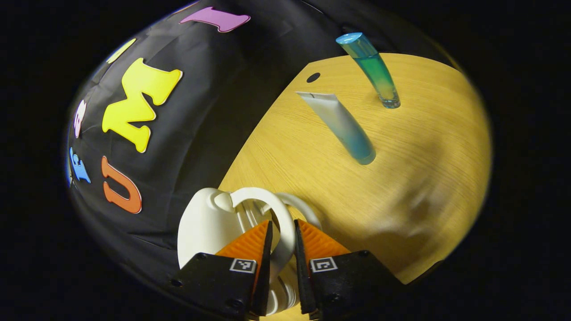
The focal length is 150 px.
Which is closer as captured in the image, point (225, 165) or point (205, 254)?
point (205, 254)

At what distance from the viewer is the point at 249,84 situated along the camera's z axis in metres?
0.411

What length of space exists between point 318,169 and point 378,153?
0.326 ft

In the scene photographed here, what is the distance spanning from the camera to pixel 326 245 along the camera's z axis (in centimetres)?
8.5

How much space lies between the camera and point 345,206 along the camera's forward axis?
163 mm

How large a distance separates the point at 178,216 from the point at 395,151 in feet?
2.678

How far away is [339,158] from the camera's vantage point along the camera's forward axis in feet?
0.661

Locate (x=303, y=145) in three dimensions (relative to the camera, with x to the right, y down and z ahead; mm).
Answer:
(38, -41, 276)

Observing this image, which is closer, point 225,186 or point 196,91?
point 196,91

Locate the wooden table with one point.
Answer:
(424,156)

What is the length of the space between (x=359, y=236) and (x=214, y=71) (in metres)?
0.571

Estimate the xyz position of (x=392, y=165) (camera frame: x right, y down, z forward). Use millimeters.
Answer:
(133, 2, 137)

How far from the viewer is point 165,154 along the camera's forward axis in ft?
1.274

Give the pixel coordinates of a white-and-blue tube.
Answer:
(341, 127)

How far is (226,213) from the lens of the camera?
6.05 inches

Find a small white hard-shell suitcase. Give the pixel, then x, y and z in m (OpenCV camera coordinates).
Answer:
(200, 223), at (-0.093, 0.076, 0.128)

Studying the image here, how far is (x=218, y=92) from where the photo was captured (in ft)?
1.236

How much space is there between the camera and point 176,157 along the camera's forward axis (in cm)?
41.4

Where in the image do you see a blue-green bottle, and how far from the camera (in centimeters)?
(372, 69), 10.2 centimeters

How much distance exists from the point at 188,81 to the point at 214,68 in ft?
0.319

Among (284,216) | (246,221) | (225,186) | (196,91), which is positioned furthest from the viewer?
(225,186)
